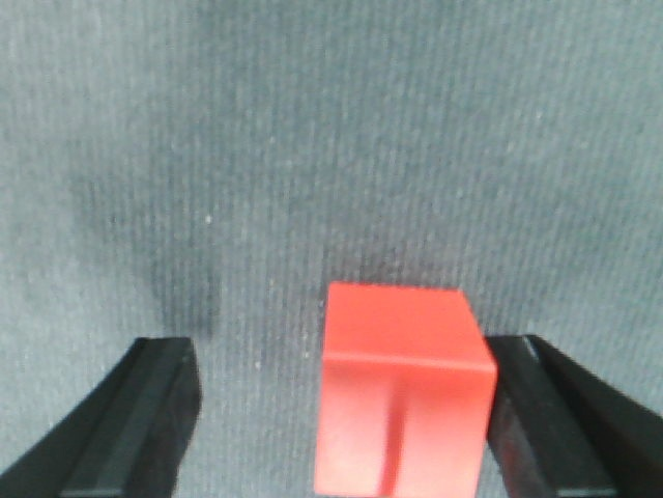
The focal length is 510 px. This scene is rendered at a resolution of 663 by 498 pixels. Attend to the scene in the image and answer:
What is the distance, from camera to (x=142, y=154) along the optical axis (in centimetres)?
11.6

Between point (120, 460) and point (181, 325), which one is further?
point (181, 325)

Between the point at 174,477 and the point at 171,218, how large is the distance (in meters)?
0.055

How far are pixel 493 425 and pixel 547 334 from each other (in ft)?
0.126

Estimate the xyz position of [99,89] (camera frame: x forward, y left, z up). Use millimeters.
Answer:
(111, 50, 31)

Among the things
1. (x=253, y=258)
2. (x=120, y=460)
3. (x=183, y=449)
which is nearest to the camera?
(x=120, y=460)

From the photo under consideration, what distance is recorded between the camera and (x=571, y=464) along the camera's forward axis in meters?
0.076

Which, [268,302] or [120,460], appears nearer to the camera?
[120,460]

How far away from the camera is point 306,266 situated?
4.89 inches

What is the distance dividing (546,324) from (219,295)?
0.268 feet

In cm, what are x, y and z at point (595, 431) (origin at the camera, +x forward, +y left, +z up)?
(7.9, -4.0, -3.0)

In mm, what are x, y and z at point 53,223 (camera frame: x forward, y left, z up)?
(121, 65, 2)

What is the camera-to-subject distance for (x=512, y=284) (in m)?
0.125

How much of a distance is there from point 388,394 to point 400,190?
0.149 ft

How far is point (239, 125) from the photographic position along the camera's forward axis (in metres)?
0.113

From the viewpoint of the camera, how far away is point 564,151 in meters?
0.115

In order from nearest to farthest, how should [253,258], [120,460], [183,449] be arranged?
[120,460], [183,449], [253,258]

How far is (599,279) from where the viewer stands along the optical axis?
0.408 feet

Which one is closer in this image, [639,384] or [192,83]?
[192,83]

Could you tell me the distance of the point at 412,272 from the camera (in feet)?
0.408

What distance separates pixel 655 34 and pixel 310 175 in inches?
3.06

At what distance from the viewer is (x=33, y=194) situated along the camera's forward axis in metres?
0.119

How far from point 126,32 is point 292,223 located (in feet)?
0.175
